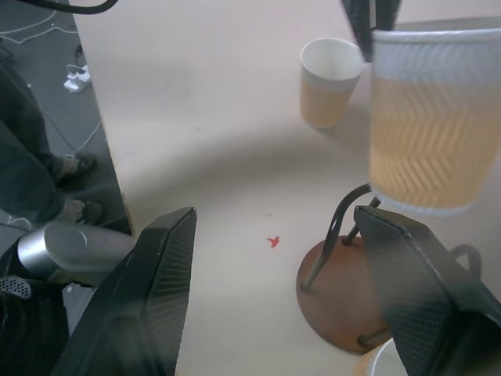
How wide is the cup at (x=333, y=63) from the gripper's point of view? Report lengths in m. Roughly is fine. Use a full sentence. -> The cup at (x=333, y=63) has a width of 0.06 m.
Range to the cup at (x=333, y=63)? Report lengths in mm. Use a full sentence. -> The depth of the cup at (x=333, y=63) is 350 mm.
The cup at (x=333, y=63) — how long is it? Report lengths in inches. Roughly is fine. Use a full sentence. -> The span of the cup at (x=333, y=63) along its longest direction is 4 in.
